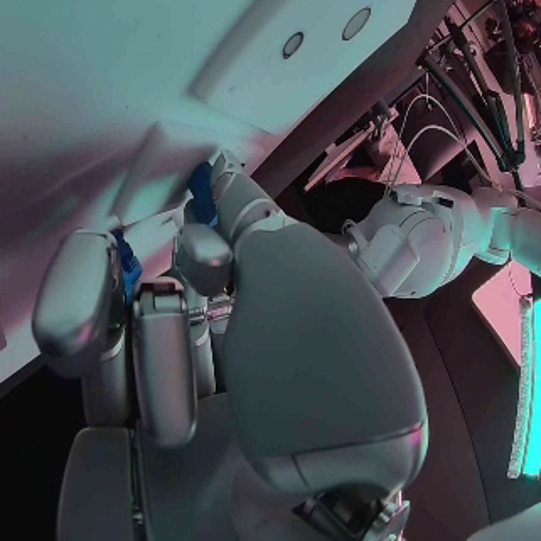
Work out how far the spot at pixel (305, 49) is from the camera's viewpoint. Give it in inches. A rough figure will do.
The camera is 4 in from the spot at pixel (305, 49).
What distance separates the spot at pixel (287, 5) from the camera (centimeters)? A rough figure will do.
That's 6 cm.
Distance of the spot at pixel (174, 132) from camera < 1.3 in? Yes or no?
no
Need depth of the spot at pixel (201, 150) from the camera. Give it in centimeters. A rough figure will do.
About 11 cm from the camera.
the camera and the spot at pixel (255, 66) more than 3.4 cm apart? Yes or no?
yes
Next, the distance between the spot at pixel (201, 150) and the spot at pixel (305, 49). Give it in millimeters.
Roughly 68 mm.
